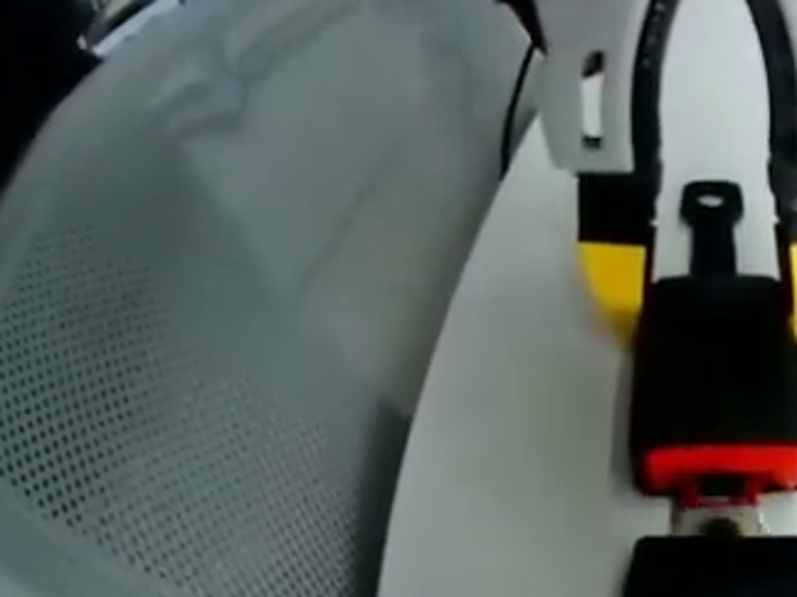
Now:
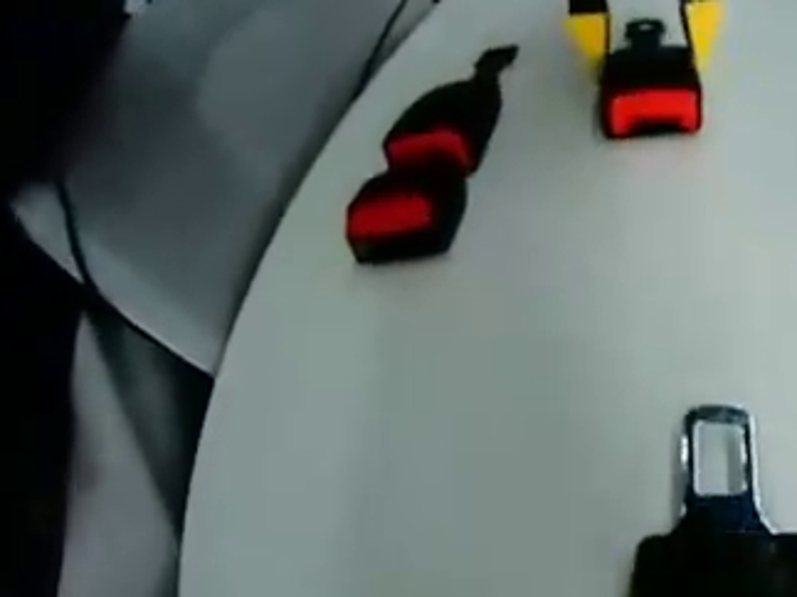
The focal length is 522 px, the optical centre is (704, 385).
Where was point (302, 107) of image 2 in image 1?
[381, 243]
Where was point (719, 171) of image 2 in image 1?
out of view
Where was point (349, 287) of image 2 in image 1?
out of view
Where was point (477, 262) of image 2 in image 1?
out of view
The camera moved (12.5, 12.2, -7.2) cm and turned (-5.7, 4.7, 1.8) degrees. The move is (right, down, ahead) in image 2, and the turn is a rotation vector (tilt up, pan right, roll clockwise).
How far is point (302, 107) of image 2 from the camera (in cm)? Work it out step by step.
Same point in image 1: (381, 243)
Lens distortion: too large to triangulate
Estimated depth ≈ 24.8 cm
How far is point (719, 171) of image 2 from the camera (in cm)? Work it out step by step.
Same point in image 1: out of view, so can't triangulate
Estimated depth ≈ 23.2 cm
